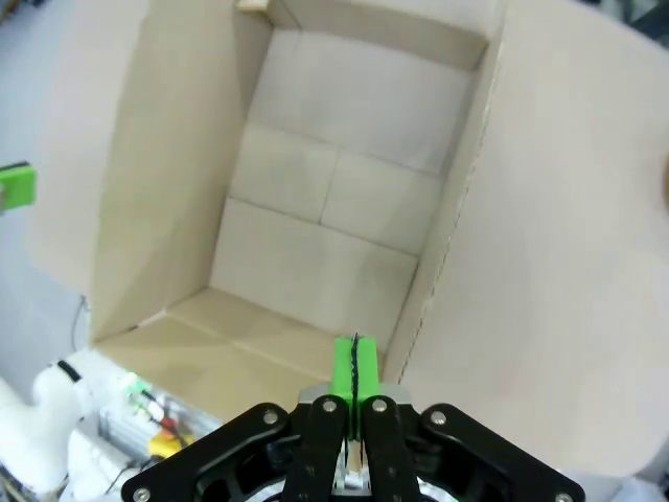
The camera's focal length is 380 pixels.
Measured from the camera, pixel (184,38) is twenty-seven centimetres away.
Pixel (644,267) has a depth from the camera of thirty-seven centimetres.
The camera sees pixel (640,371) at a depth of thirty-nine centimetres.
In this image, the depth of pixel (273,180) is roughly forty-four centimetres.
